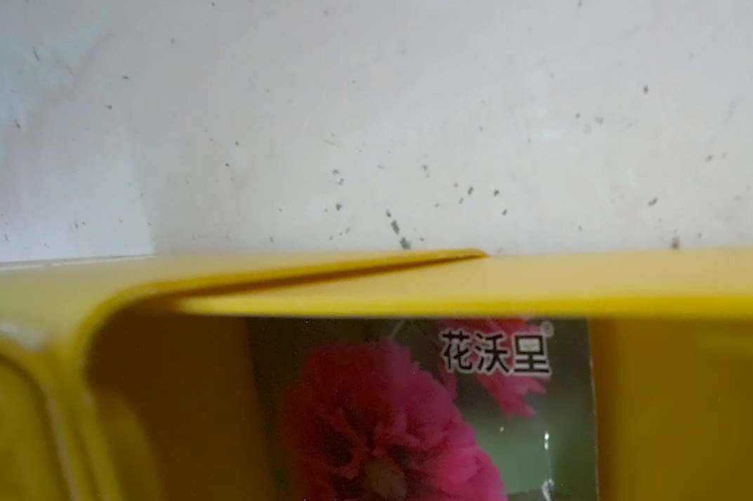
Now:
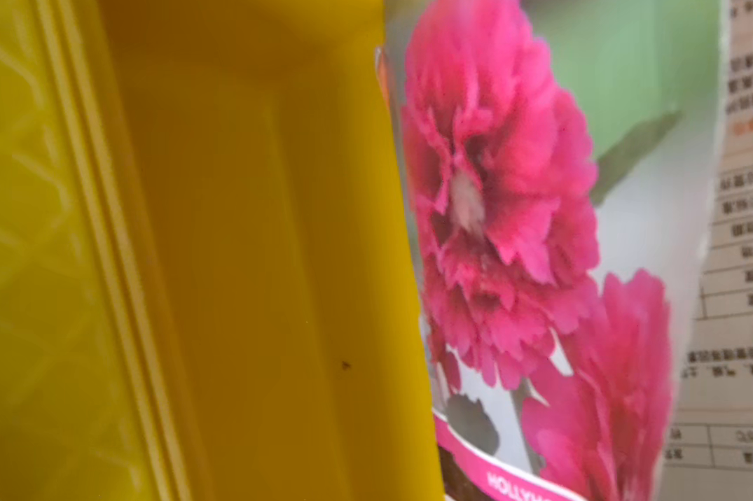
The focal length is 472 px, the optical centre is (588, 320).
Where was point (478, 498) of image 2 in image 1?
moved
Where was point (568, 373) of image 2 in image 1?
moved
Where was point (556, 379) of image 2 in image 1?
moved
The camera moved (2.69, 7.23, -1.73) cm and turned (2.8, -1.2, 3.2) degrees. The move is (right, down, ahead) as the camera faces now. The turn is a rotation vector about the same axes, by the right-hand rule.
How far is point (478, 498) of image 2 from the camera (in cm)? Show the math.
Same point in image 1: it moved, so can't triangulate
Depth by eye: about 10.4 cm
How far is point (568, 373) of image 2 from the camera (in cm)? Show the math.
Same point in image 1: it moved, so can't triangulate
Depth by eye: about 8.7 cm
